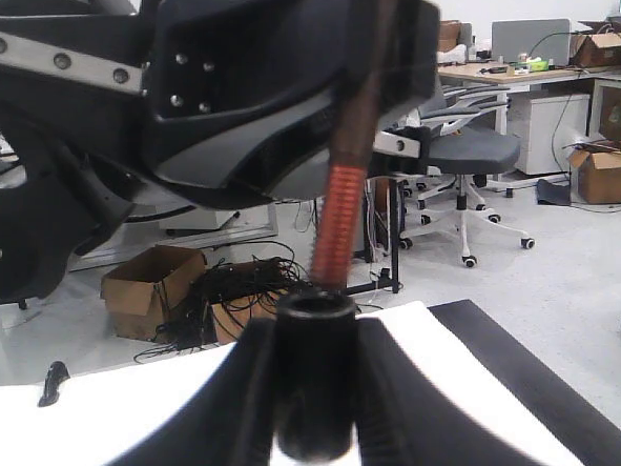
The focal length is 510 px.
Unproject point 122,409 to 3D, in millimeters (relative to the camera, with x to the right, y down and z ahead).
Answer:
(-226, 211, 631)

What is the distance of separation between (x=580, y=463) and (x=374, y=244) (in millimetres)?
2178

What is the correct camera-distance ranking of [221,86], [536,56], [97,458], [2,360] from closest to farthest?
[221,86] < [97,458] < [2,360] < [536,56]

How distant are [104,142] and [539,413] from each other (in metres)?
0.562

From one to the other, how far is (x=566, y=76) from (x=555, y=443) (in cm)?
340.0

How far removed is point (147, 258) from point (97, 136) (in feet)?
7.563

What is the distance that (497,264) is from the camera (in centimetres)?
258.1

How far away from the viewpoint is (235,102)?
11.7 cm

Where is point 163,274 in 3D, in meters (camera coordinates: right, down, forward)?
(-0.662, 0.184, 2.330)

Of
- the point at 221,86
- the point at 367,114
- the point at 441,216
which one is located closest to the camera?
the point at 367,114

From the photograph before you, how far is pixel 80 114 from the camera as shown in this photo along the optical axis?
5.29 inches

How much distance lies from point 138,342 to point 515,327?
1558 millimetres

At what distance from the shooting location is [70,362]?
2.137 m

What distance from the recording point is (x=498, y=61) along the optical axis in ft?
12.978

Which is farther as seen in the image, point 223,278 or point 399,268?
point 399,268

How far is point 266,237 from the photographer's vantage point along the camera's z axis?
316.7 cm

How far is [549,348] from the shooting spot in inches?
75.21

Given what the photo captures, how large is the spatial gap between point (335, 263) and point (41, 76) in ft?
0.295

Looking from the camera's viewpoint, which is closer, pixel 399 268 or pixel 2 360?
pixel 2 360

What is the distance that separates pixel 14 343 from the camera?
2310 millimetres

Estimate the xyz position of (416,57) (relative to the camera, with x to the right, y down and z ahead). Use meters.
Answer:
(0.019, -0.031, 0.091)

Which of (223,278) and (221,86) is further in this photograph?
(223,278)

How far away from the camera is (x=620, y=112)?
11.042 ft
